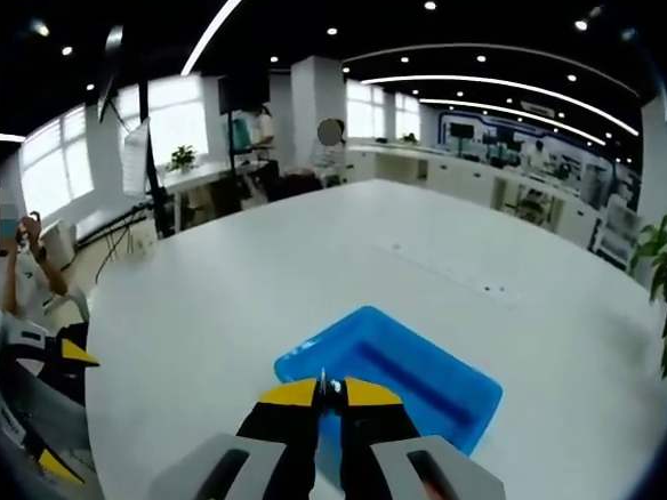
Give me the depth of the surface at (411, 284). 36.5 cm from the camera.
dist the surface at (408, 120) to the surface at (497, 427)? Somewhere around 691.8 cm.
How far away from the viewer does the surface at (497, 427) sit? 14.6 cm from the camera.
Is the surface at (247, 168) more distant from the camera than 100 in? No
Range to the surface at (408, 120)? Maybe 567.9 cm.
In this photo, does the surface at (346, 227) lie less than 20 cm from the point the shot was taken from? No
